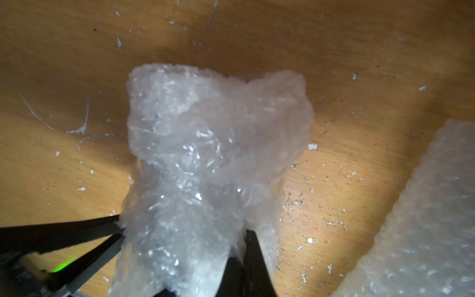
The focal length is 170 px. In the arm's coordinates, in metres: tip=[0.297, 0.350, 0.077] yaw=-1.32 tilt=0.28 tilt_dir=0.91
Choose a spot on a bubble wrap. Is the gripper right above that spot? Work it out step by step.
Bubble wrap: pixel (419, 260)
Spot straight below the gripper: (252, 185)
Error right in the picture ≈ 0.099 m
Error up in the picture ≈ -0.006 m
Picture right, in the arm's axes = (cos(yaw), sin(yaw)) = (cos(-1.32), sin(-1.32)) = (0.248, -0.969)
Picture up, in the arm's axes = (-sin(yaw), cos(yaw)) = (0.969, 0.248)
Move = error right * picture right + error up * picture up = 0.099 * (0.248, -0.969) + (-0.006) * (0.969, 0.248) = (0.019, -0.097) m
Target = tip + move = (0.297, 0.350) + (0.019, -0.097) = (0.316, 0.253) m
Length of the move = sqrt(0.019^2 + (-0.097)^2) = 0.099 m
Lined up (within 0.02 m)? 0.099 >= 0.02, so no
